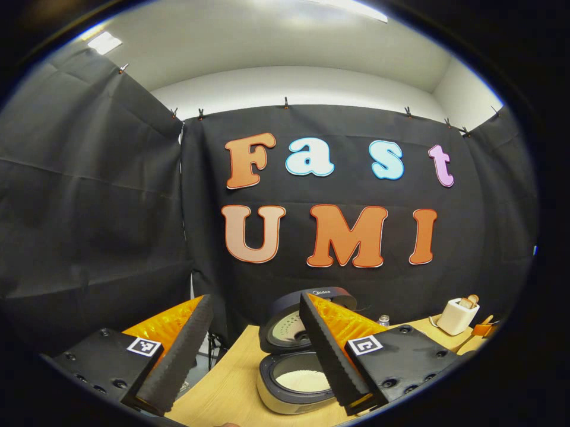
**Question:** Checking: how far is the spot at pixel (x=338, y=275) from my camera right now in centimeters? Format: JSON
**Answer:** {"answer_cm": 77.0}

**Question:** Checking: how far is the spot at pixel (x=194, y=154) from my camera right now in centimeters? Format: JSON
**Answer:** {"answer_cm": 97.3}

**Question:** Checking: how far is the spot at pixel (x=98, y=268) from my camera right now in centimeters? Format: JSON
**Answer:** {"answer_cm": 35.2}

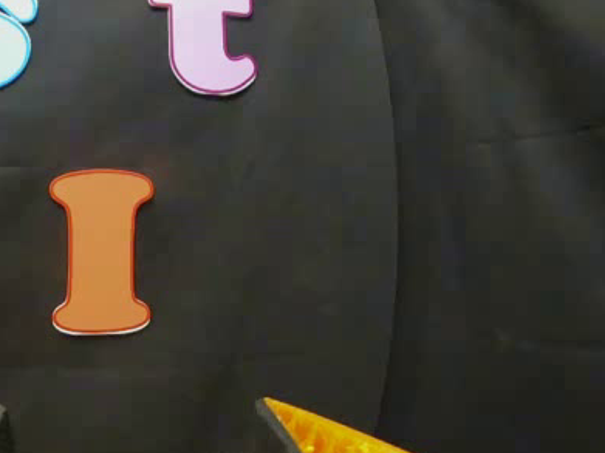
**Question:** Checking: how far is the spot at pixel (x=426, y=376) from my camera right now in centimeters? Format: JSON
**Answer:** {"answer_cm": 88.8}

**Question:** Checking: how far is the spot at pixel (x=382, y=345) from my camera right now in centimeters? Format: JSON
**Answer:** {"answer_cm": 93.8}

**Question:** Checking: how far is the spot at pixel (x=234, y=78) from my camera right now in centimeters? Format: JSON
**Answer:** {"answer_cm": 81.3}

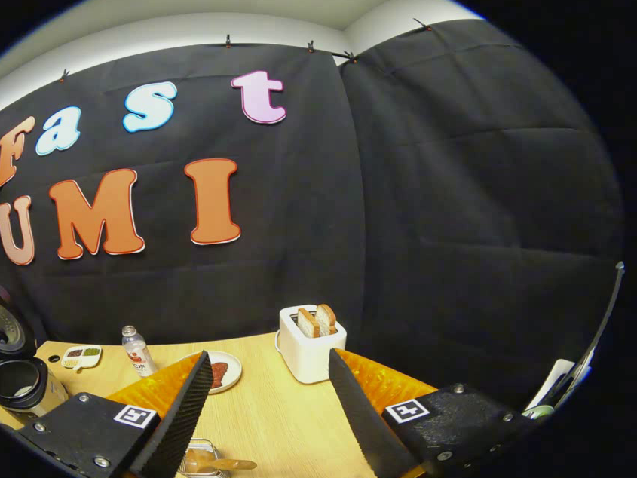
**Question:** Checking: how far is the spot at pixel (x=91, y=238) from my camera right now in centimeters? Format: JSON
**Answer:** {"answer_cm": 50.5}

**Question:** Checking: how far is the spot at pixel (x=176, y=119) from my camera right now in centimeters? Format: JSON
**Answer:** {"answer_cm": 58.7}

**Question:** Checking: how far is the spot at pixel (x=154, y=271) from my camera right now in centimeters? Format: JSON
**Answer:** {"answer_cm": 61.4}

